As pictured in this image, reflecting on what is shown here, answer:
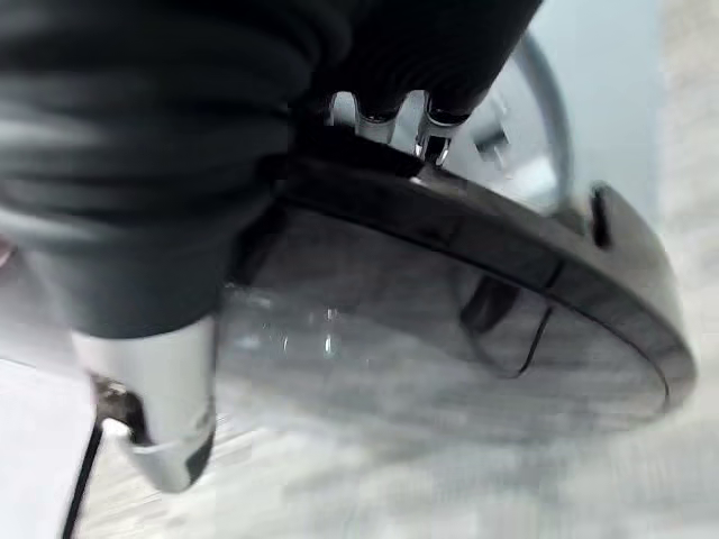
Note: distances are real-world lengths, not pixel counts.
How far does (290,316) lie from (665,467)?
49.8 cm

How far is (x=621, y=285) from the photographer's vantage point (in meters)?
0.161

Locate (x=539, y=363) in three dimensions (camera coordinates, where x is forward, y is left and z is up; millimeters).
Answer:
(236, -130, -51)

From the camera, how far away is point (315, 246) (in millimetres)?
127

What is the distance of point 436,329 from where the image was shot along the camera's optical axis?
0.142 meters

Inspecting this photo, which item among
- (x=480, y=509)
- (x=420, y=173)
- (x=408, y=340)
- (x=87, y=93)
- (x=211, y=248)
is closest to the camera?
(x=87, y=93)

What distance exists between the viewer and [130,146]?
0.050 m

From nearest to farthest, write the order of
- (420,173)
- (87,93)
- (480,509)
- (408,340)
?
(87,93) < (420,173) < (408,340) < (480,509)

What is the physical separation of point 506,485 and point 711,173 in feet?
1.733

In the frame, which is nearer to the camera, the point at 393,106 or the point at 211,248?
the point at 211,248

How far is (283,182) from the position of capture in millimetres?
94

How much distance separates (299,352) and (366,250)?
14.1 cm

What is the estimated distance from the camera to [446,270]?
0.371 ft

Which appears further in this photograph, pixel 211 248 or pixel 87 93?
pixel 211 248

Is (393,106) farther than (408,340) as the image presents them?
No

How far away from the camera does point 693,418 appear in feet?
1.349

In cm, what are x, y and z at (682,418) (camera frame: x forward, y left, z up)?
(41.7, -40.1, -15.6)

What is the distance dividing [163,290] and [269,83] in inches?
1.78

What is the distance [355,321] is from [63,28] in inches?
4.54

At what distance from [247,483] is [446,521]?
46.2cm

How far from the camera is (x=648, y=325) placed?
0.175 metres

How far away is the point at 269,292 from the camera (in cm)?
17.1

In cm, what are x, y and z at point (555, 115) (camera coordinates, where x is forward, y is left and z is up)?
(25.3, -15.1, 12.1)
